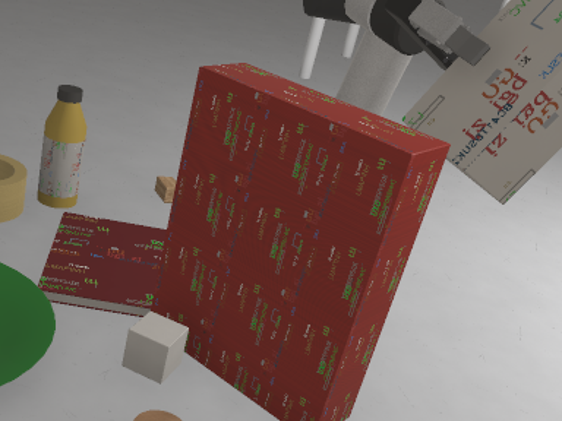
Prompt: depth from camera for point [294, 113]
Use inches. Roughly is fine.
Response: About 24 in

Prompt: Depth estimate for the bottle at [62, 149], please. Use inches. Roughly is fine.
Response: About 36 in

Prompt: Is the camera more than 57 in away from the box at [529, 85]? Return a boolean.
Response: False

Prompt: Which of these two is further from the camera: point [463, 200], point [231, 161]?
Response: Point [463, 200]

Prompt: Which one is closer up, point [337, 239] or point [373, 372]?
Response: Point [337, 239]

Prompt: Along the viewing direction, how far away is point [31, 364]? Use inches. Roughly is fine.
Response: About 24 in

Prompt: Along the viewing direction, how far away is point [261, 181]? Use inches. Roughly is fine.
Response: About 25 in

